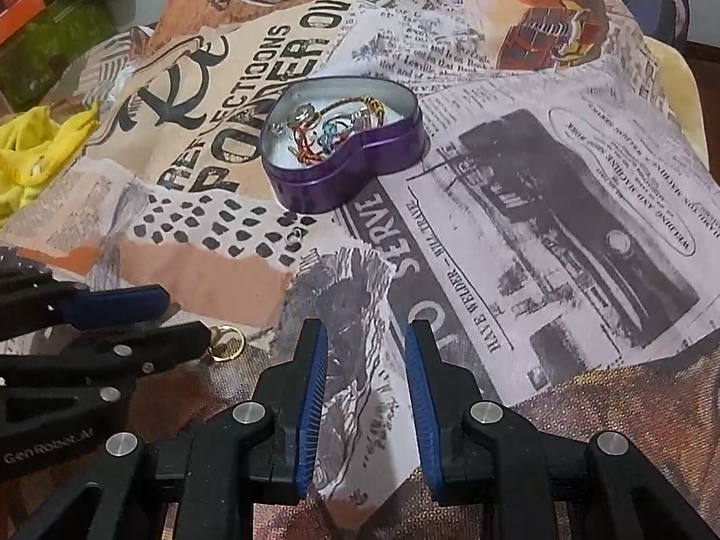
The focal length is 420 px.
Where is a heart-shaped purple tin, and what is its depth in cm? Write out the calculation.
Pixel: (326, 127)
Endpoints: (264, 168), (417, 100)
Apparent size = √((417 − 264)² + (168 − 100)²) = 167 px
Physical size ≈ 9.8 cm
Depth = focal length × physical size / apparent size = 420 × 9.8 / 167 = 24.6 cm
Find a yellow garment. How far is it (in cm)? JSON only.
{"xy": [26, 151], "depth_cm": 51.8}
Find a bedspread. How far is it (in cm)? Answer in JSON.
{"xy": [570, 252], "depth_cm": 17.9}
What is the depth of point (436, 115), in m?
0.275
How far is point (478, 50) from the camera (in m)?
0.334
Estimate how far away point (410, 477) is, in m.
0.131
